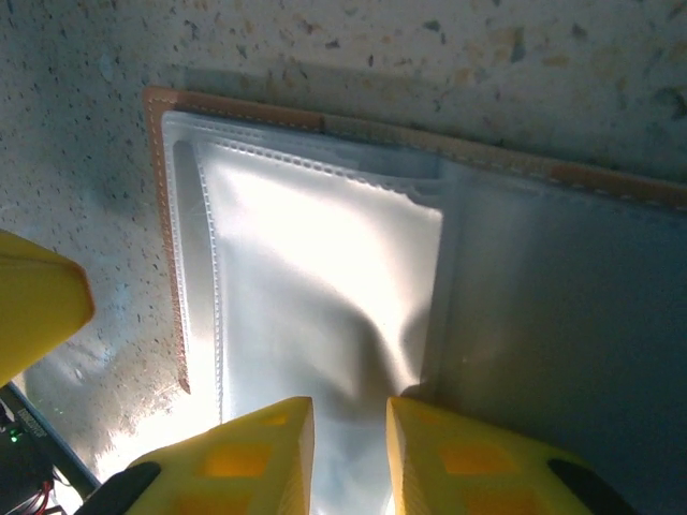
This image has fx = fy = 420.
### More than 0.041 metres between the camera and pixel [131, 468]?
yes

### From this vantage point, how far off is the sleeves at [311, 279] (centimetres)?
Its depth is about 9 centimetres.

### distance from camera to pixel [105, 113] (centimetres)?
About 14 centimetres from the camera.

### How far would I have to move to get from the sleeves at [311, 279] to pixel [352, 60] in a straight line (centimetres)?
Approximately 5 centimetres.

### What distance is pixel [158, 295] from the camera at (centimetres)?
16 centimetres from the camera.

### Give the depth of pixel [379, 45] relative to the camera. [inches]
Somewhere near 3 inches.

